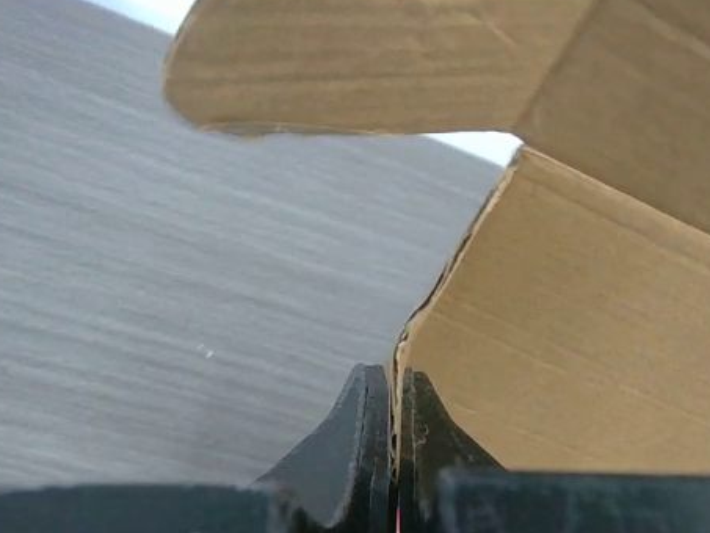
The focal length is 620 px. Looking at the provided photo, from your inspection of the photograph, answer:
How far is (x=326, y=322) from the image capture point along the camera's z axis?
380 millimetres

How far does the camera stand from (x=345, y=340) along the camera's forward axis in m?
0.38

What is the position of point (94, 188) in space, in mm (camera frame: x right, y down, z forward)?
(-154, -46, 383)

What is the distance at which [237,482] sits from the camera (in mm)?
318

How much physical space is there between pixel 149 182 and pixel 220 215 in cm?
4.7

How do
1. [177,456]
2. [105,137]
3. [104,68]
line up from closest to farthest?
[177,456] → [105,137] → [104,68]

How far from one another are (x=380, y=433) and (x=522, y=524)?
73 mm

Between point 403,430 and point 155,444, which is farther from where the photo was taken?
point 155,444

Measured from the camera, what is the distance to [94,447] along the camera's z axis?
0.31 meters

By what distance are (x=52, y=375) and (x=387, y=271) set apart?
0.20 meters

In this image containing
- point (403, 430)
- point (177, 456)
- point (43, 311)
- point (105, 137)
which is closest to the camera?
point (403, 430)

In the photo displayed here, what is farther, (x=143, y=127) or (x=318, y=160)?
(x=318, y=160)

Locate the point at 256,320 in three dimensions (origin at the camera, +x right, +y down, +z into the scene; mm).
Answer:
(-58, 32, 368)

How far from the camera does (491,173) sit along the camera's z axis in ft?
1.60

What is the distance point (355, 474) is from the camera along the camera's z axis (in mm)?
82

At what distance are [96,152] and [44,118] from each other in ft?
0.12

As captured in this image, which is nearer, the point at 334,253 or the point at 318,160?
the point at 334,253

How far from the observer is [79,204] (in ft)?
1.23

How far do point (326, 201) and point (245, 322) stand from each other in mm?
108

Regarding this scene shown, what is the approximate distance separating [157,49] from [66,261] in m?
0.18

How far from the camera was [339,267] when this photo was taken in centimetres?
40.3

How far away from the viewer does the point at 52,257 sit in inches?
13.94

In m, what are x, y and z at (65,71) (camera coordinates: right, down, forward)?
(-0.187, -0.125, 0.422)
